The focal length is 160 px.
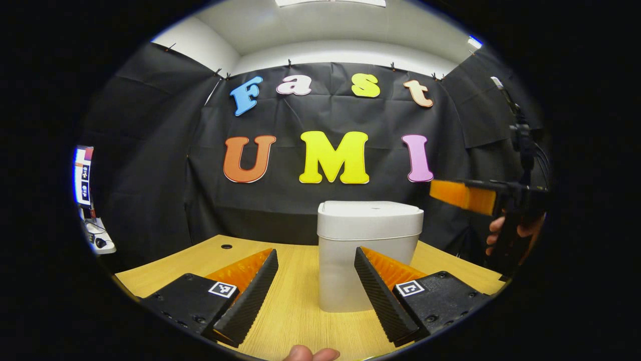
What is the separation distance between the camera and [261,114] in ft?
2.533

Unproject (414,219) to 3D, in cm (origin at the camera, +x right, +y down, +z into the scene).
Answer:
(15.8, 6.6, 22.4)

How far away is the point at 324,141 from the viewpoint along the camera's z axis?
2.467 feet

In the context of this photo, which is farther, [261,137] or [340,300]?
[261,137]

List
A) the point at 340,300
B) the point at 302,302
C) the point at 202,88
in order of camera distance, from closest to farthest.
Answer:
the point at 340,300 → the point at 302,302 → the point at 202,88

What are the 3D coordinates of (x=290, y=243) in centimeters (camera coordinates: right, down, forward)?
(-13.2, 31.6, 68.7)

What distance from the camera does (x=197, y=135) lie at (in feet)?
2.346

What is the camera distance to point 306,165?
2.435ft

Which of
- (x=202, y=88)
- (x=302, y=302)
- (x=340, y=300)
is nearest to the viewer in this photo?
(x=340, y=300)

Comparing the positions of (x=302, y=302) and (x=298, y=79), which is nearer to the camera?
(x=302, y=302)

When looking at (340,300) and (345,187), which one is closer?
(340,300)

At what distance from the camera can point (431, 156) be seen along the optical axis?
2.342 ft

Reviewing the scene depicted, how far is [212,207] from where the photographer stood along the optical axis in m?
0.699

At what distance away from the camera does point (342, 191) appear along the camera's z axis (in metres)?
0.720

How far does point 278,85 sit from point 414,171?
94.6cm

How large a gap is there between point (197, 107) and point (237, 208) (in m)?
0.791

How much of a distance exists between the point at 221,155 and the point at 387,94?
41.93 inches

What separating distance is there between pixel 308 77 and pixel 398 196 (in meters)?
0.940

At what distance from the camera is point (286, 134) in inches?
30.06

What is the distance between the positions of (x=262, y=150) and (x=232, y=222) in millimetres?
439

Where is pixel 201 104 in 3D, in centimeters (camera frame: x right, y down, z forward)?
(-76.9, -59.5, 70.6)

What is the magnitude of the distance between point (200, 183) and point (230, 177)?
19.4 cm

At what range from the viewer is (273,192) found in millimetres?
718
